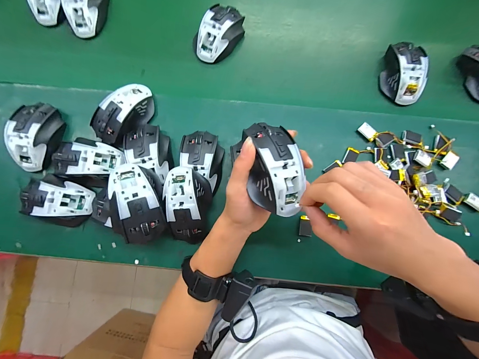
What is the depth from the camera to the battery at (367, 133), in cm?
37.3
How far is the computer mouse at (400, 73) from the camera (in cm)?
38.8
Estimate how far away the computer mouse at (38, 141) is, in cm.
36.7
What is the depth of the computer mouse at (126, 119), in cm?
37.0
